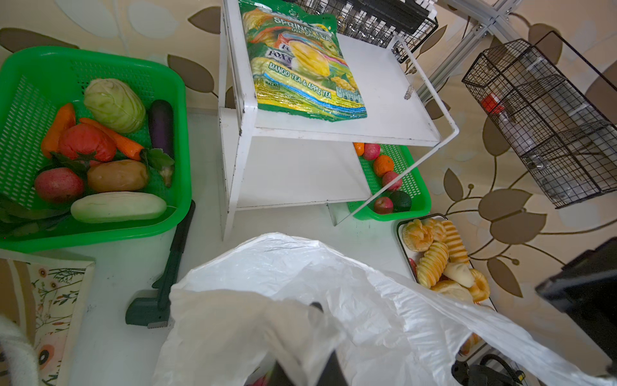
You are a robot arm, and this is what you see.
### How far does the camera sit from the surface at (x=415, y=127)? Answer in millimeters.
306

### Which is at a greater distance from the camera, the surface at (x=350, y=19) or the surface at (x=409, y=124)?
surface at (x=350, y=19)

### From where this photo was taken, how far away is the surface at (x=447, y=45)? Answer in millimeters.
672

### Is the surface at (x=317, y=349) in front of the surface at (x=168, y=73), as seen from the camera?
Yes

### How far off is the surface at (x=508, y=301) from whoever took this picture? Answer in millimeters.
636

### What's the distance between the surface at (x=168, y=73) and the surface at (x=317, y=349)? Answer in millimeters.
594

